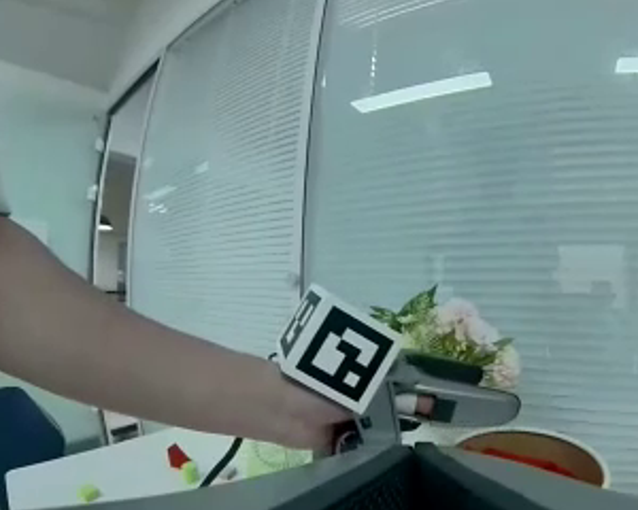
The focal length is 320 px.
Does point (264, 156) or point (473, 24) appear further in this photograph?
point (264, 156)

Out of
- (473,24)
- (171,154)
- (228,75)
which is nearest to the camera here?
(473,24)

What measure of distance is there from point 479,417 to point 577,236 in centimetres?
39.3

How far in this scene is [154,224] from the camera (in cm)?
136.5

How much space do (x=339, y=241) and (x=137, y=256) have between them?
1.14 meters

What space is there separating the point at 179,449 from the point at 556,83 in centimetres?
102.3

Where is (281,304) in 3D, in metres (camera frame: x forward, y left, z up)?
(0.824, 0.096, -0.125)

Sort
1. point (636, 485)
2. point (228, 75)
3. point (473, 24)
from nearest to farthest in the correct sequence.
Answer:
point (636, 485) < point (473, 24) < point (228, 75)

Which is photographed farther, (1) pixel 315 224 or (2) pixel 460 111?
(1) pixel 315 224

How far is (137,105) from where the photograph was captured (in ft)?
6.47

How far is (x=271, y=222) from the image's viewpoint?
0.88m

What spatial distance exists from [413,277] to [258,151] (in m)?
0.61

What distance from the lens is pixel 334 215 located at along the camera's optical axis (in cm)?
74.4

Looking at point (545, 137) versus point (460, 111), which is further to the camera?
point (460, 111)

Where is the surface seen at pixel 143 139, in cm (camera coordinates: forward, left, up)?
(154.6, 87.4, 56.1)

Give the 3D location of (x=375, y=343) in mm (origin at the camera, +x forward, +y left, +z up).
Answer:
(221, -38, -63)

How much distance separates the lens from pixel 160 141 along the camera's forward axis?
4.686 ft

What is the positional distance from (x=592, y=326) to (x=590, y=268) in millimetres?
97

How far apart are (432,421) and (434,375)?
0.06m

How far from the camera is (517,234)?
1.575 feet

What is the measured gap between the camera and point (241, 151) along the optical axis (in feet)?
3.31

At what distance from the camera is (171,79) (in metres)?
1.48

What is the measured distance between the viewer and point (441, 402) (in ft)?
0.72
